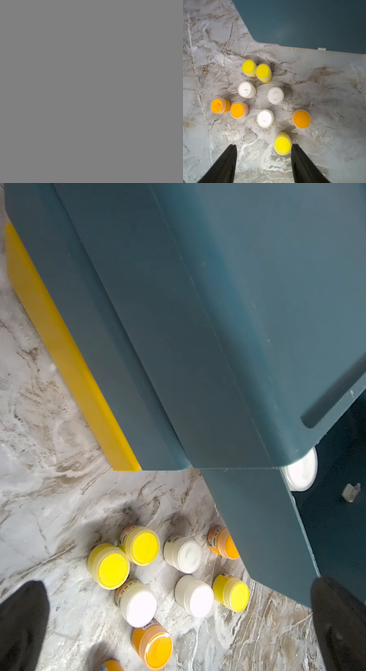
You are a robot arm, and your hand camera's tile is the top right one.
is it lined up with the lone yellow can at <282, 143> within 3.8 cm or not Nope.
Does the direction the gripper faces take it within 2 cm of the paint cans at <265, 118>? Nope.
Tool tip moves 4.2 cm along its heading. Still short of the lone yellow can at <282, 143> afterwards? Yep.
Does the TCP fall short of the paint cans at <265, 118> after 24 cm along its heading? Nope.
